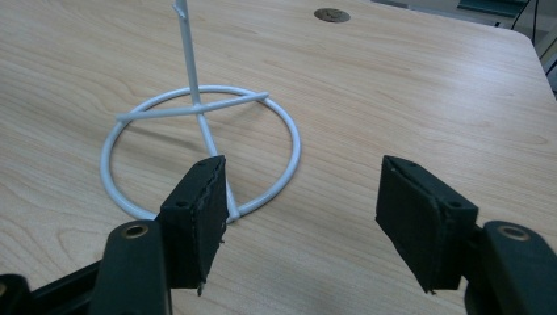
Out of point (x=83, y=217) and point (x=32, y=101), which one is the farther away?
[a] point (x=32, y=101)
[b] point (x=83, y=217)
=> [a] point (x=32, y=101)
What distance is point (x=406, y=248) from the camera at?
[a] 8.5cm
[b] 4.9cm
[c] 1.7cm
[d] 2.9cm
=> [a] 8.5cm
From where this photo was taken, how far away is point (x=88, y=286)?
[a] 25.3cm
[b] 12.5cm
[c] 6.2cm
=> [c] 6.2cm
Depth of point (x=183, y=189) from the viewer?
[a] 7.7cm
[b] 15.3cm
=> [a] 7.7cm
